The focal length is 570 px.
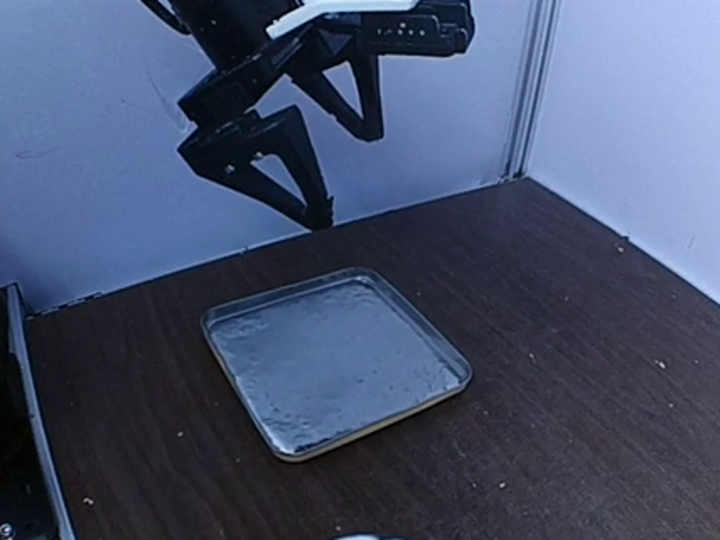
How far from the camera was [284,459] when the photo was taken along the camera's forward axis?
401 millimetres

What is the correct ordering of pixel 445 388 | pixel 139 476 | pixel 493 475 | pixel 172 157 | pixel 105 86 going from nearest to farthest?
pixel 139 476, pixel 493 475, pixel 445 388, pixel 105 86, pixel 172 157

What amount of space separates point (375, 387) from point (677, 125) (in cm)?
50.4

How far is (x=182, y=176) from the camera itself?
597 mm

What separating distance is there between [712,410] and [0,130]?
72.6cm

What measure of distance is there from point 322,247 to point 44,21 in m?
0.375

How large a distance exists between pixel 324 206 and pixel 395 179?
0.473 metres

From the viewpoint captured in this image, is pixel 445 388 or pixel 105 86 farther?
pixel 105 86

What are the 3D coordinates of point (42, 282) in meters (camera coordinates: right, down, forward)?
(-0.345, 0.009, 0.558)

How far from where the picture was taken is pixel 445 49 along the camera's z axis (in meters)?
0.251

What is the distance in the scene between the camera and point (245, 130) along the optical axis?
0.265 m

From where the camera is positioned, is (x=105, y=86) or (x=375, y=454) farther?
(x=105, y=86)

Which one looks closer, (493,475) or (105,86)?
(493,475)

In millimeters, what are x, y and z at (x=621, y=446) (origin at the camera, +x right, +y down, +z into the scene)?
(217, 144, 425)

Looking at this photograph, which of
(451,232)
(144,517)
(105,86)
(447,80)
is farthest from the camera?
(447,80)

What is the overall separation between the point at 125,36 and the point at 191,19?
27.7cm

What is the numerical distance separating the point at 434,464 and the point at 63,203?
0.438 m

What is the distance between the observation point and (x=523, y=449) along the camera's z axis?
422 millimetres

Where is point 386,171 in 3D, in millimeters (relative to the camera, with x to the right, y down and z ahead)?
(35, -131, 751)

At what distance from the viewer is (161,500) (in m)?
0.362

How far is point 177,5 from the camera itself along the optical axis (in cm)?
26.3

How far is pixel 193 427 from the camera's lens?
41.9 cm

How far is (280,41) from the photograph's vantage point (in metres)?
0.261
